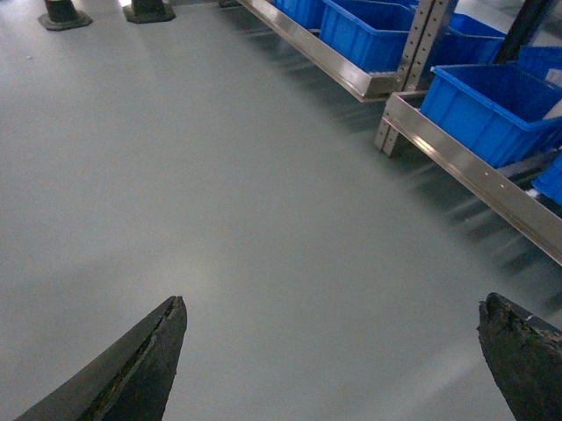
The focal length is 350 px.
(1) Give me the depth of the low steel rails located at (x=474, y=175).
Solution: Somewhere near 1078 millimeters.
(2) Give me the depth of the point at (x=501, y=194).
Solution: Somewhere near 1023 millimeters.
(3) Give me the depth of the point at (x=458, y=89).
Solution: Somewhere near 1057 millimeters.
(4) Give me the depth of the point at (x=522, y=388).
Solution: Somewhere near 82 millimeters.
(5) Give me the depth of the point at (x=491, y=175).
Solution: Somewhere near 1031 millimeters.
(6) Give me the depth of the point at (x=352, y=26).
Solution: Somewhere near 1353 millimeters.
